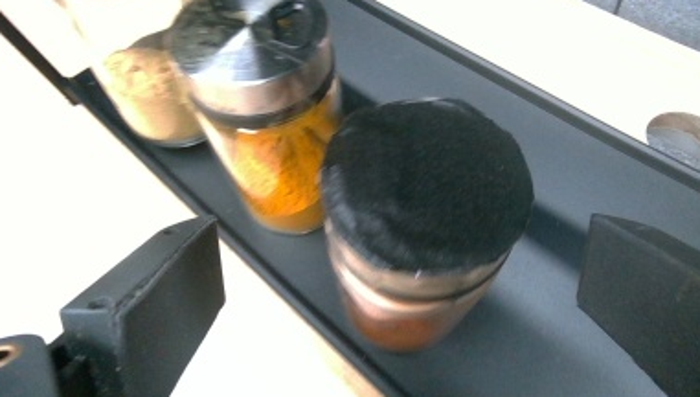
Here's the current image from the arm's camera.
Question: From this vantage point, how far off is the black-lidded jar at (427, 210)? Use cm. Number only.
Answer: 9.5

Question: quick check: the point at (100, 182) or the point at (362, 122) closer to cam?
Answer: point at (362, 122)

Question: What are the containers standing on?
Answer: A dark grey tray or shelf

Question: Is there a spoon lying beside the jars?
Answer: No, there's no spoon.

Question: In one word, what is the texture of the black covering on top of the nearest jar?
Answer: Fuzzy

